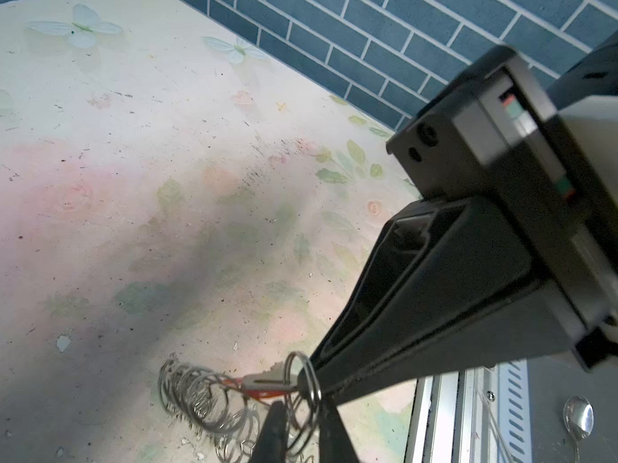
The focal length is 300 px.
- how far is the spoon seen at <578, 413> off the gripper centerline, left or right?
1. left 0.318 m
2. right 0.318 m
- 2. right 0.318 m
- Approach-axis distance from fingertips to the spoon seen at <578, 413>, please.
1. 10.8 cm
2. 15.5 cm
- 2. 15.5 cm
